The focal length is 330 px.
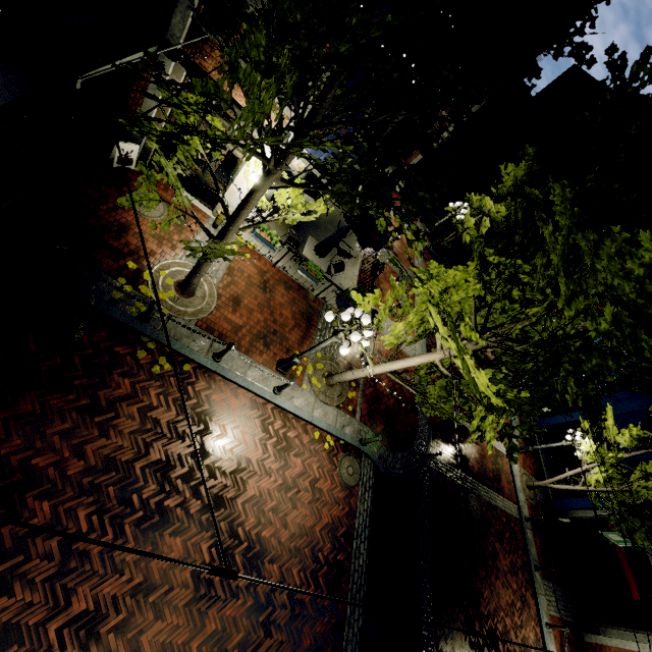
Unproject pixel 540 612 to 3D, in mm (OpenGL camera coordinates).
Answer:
(9173, -12268, -13945)

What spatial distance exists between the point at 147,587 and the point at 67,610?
3.90ft

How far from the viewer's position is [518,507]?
16609 millimetres

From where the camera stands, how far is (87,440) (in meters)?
6.40

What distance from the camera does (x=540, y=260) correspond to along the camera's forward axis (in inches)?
216

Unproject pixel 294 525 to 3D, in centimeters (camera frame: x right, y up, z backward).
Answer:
(-81, -519, -849)

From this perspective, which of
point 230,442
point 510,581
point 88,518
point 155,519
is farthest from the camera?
point 510,581

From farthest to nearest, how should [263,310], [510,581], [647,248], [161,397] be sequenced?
[510,581] → [263,310] → [161,397] → [647,248]

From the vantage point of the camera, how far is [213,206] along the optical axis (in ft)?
35.1

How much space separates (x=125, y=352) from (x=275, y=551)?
19.4 ft

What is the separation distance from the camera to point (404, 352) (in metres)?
15.3

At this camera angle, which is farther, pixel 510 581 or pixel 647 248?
pixel 510 581

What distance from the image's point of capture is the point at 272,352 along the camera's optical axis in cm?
1013

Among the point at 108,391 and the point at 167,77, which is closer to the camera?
the point at 108,391

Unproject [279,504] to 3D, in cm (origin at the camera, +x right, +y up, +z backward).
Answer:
(-120, -463, -845)

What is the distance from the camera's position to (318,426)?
1014cm

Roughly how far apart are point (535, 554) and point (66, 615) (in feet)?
61.3

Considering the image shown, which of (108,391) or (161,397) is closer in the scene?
(108,391)

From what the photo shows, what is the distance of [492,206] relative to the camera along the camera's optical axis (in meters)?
19.4

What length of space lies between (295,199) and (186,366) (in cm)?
515

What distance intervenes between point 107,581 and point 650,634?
2208 cm

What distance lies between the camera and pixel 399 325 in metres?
8.02

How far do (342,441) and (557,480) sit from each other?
14.0m
